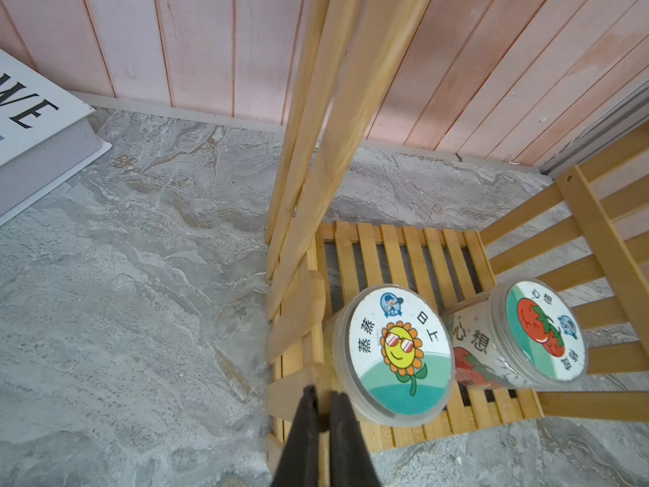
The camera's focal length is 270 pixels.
### Estimate the camera's range to the sunflower lid @ column 398, row 350.
around 17.1cm

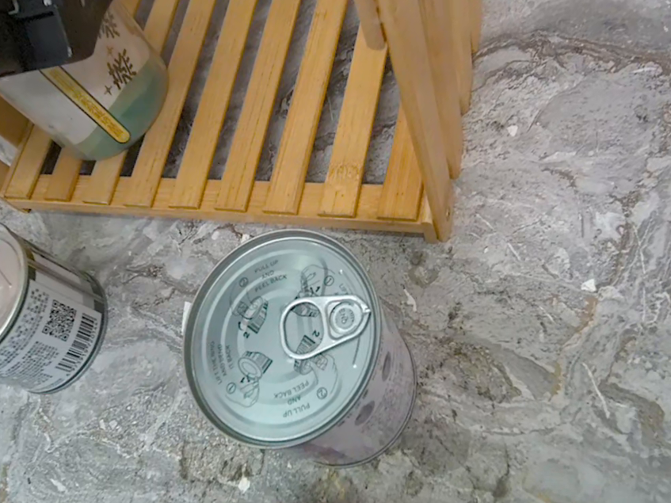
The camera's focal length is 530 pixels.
### Estimate the camera's range to the spot at pixel column 136, row 81.
around 30.6cm

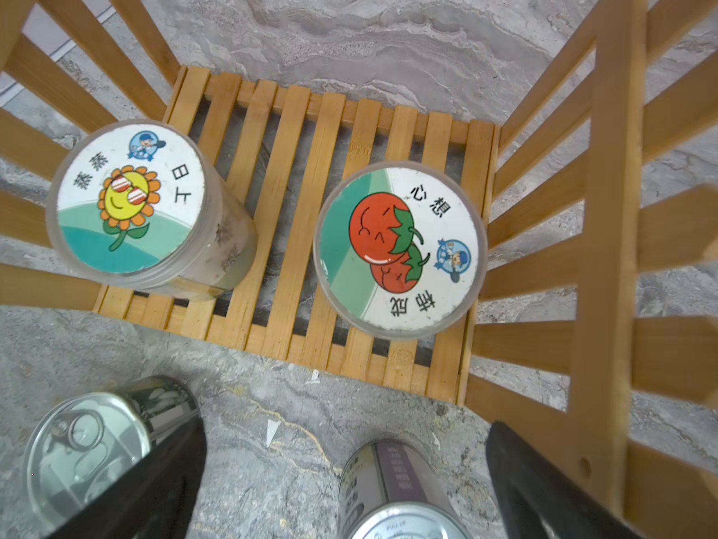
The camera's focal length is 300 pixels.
### Estimate the camera's range to the spot at pixel column 319, row 152.
around 24.8cm

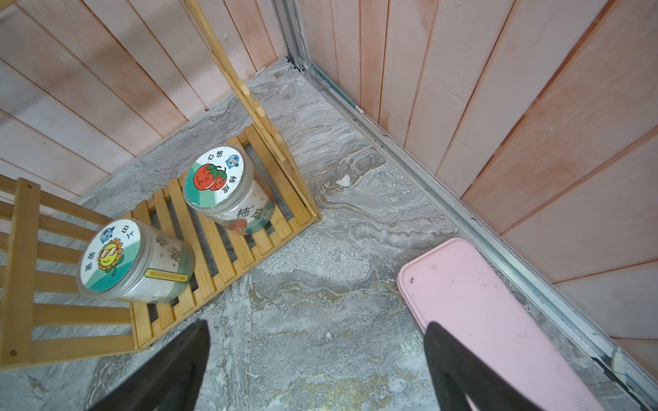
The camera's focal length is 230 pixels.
### Estimate the camera's range to the spot at pixel column 318, row 310.
around 28.8cm

